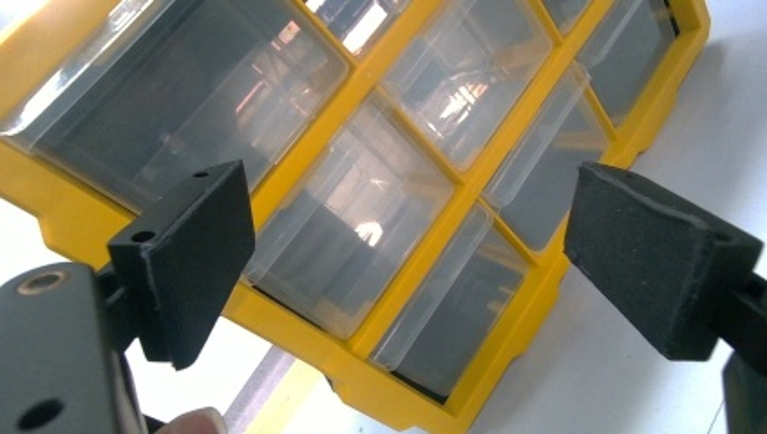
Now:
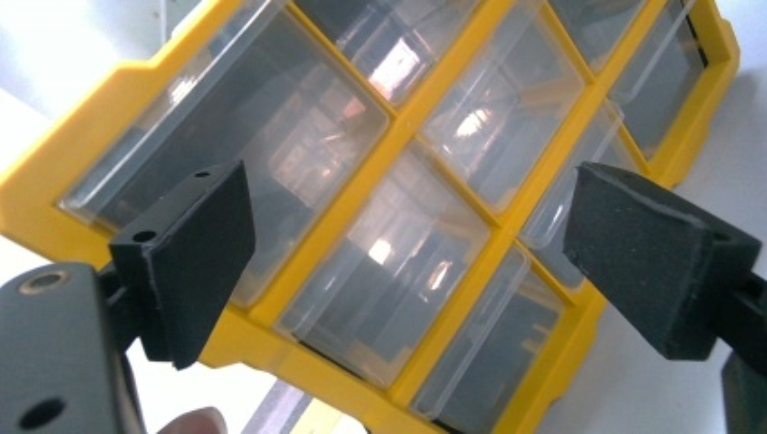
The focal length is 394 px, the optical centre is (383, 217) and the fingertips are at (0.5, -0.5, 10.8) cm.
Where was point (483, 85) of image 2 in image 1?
[446, 38]
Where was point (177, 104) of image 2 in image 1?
[119, 34]
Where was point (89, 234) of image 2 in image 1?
[28, 163]
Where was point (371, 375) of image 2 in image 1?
[331, 325]
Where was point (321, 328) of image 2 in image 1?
[275, 276]
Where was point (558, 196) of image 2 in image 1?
[522, 156]
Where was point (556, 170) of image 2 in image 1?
[521, 131]
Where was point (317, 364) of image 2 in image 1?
[275, 311]
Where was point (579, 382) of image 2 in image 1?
[540, 340]
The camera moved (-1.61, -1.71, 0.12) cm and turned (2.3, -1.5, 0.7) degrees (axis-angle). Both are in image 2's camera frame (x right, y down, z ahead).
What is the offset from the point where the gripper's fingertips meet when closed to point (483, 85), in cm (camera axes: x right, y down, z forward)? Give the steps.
In image 1: (446, 38)
Lens distortion: small
With the camera's turn undone = (446, 38) rotated by (-2.3, 1.5, -0.7) degrees = (453, 55)
Shift in x = 453 - 483 = -30 px
Pixels from centre = 453 - 383 = 70 px
Depth = (focal length * move right - pixels from centre * move ahead) / shift = (394 * (-1.61) - 70 * 0.12) / (-30) = (-634.34 - 8.4) / (-30) = -642.74 / (-30) = 21.4 cm
Right of the camera = (x - centre x) * depth / focal length = (483 - 383) * 21.4 / 394 = 5.4 cm
Down from the camera = (y - centre y) * depth / focal length = (85 - 217) * 21.4 / 394 = -7.2 cm
Offset = (right, down, depth) - fingertips = (5.4, -7.2, 21.4) - (0.5, -0.5, 10.8) = (4.9, -6.7, 10.6) cm
Is that point where the fingertips would close? no
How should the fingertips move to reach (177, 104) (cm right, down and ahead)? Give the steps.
In image 1: (119, 34)
Lens distortion: small
With the camera's turn undone = (119, 34) rotated by (-2.3, 1.5, -0.7) degrees = (136, 59)
Shift in y = 59 - 104 = -45 px
Pixels from centre = 59 - 217 = -158 px
Depth = (focal length * move down - pixels from centre * move ahead) / shift = (394 * (-1.71) - (-158) * 0.12) / (-45) = (-673.74 - (-18.96)) / (-45) = -654.78 / (-45) = 14.6 cm
Right of the camera = (x - centre x) * depth / focal length = (177 - 383) * 14.6 / 394 = -7.6 cm
Down from the camera = (y - centre y) * depth / focal length = (104 - 217) * 14.6 / 394 = -4.2 cm
Offset = (right, down, depth) - fingertips = (-7.6, -4.2, 14.6) - (0.5, -0.5, 10.8) = (-8.1, -3.7, 3.8) cm
Is that point where the fingertips would close? no
